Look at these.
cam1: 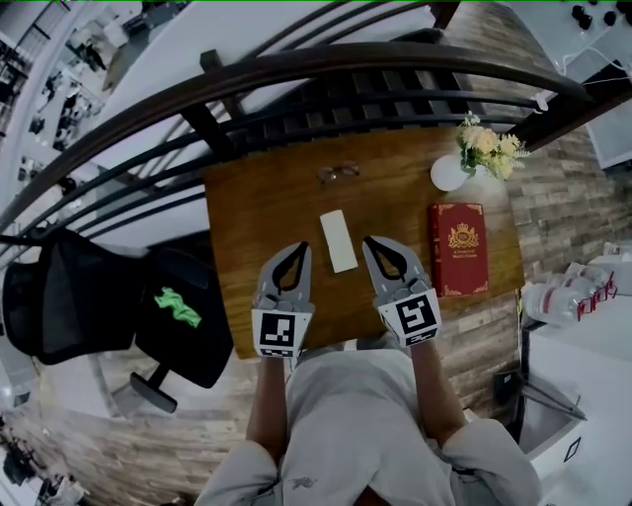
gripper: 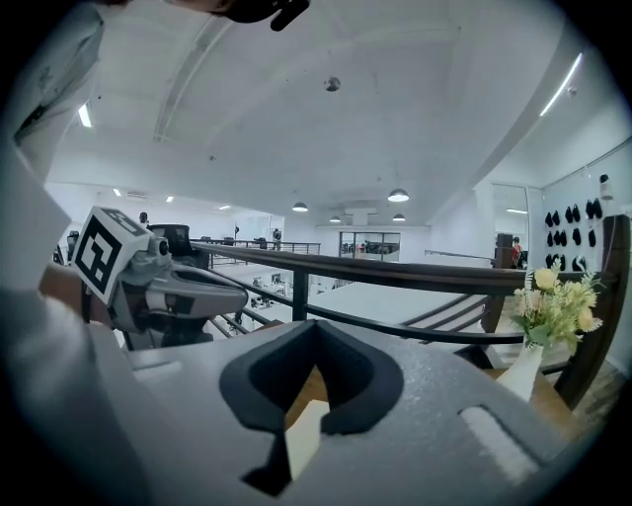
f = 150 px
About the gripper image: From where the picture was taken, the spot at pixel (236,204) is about 459 centimeters away.
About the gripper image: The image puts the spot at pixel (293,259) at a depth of 63 centimeters.
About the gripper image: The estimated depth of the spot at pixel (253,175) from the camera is 393 centimeters.
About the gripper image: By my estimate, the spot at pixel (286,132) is 265 centimeters from the camera.
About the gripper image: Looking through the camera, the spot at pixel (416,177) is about 361 centimeters away.
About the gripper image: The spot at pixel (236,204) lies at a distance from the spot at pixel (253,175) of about 126 centimeters.
